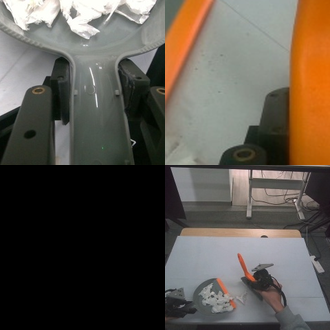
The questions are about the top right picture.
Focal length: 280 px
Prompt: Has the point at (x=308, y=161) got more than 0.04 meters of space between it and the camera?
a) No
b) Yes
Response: b)

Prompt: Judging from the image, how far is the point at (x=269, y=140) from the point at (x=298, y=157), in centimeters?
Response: 1.0 centimeters

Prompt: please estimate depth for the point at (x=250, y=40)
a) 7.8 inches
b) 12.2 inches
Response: a)

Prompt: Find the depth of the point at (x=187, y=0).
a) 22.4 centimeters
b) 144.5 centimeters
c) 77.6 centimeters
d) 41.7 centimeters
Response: a)

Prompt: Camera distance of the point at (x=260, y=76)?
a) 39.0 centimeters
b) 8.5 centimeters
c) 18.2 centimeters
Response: c)

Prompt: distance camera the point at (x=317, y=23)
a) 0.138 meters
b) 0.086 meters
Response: b)

